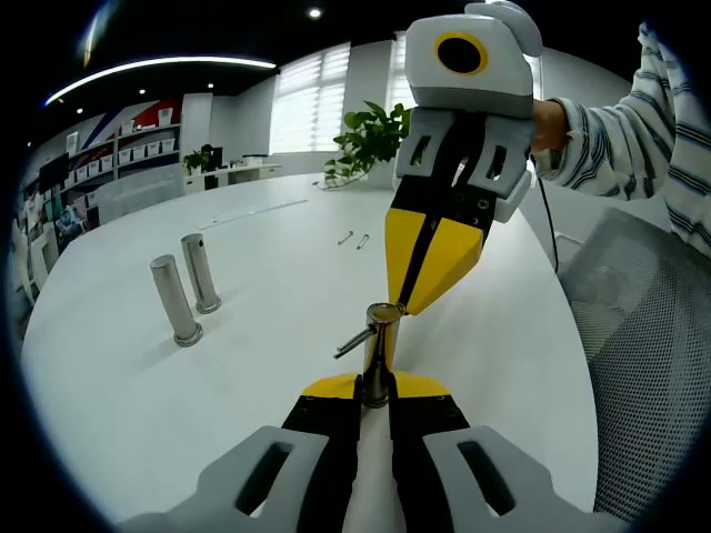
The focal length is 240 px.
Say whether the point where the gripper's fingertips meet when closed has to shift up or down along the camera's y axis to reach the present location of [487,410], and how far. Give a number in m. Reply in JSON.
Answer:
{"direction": "down", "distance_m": 0.024}

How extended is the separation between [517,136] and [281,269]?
0.240 m

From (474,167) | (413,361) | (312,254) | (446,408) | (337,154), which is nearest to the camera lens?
(446,408)

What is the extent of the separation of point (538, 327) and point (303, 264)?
0.840 feet

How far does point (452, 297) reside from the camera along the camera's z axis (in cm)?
22.2

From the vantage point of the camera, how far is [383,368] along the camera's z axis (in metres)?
0.104

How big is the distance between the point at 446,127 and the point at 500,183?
0.048 m

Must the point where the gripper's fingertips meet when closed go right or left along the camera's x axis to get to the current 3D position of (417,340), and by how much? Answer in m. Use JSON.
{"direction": "right", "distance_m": 0.031}

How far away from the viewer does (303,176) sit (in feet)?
3.701

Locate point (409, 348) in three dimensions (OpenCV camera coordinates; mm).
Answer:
(28, 54, 157)

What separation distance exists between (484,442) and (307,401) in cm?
6.3

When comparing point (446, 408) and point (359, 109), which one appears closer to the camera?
point (446, 408)

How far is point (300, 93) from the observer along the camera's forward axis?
112.40 inches

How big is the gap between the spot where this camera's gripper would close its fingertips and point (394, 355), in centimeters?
3.7

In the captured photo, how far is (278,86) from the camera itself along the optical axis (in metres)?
3.013

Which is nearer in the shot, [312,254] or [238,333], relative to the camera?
[238,333]

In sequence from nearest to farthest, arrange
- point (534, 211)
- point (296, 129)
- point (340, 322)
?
point (340, 322), point (534, 211), point (296, 129)

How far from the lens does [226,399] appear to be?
0.101 m

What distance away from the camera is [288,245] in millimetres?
299

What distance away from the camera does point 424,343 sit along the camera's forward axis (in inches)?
6.41

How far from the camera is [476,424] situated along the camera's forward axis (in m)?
0.102

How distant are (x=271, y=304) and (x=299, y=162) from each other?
364.5 cm

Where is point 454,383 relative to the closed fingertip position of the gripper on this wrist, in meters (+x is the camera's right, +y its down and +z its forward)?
(0.050, 0.012, 0.014)

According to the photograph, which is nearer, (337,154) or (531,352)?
(531,352)

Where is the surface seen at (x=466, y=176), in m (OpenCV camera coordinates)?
(0.050, -0.050, 0.108)

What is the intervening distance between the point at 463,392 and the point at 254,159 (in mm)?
3977

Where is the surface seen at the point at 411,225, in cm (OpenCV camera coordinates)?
(2.0, -2.2, 11.3)
